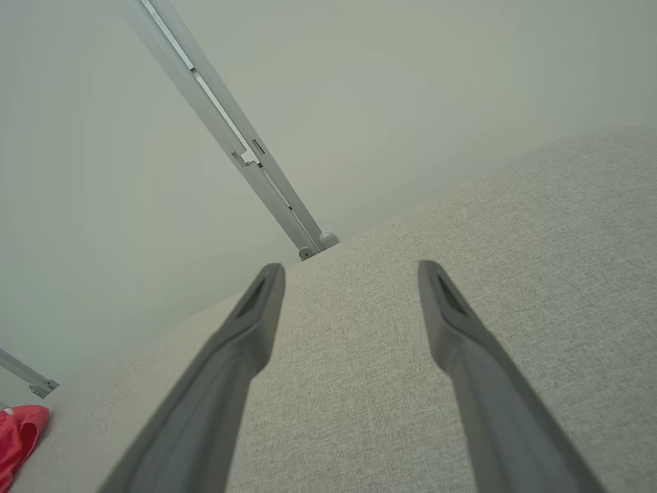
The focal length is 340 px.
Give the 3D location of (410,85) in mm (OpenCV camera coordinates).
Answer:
(156, -305, 634)

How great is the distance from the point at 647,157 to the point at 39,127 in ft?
3.160

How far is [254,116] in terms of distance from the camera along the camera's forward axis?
0.665 metres

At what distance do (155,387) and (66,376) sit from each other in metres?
0.917

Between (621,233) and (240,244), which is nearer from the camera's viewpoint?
(621,233)

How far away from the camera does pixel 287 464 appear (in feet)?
0.804

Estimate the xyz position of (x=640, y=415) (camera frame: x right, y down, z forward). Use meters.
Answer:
(0.162, 0.088, 0.164)

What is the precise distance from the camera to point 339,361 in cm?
29.4

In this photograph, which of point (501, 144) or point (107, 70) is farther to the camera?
point (501, 144)

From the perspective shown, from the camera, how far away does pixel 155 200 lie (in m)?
0.750

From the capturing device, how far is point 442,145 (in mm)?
694

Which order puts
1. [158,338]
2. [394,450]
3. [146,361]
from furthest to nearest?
[158,338]
[146,361]
[394,450]

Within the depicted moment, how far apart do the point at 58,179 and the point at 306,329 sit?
2.318ft

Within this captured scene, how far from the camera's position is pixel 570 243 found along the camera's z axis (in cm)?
26.8

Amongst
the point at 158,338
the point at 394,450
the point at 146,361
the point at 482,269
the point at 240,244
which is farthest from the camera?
the point at 240,244

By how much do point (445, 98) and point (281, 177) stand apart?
0.366m

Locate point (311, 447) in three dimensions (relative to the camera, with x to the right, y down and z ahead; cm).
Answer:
(-1.3, 14.7, 24.5)

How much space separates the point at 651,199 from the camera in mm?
262

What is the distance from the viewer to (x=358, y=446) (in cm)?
22.8

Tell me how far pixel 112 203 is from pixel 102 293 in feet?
0.916

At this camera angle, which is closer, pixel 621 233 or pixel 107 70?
pixel 621 233

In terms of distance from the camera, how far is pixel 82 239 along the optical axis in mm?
799

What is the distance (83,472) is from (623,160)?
25.64 inches
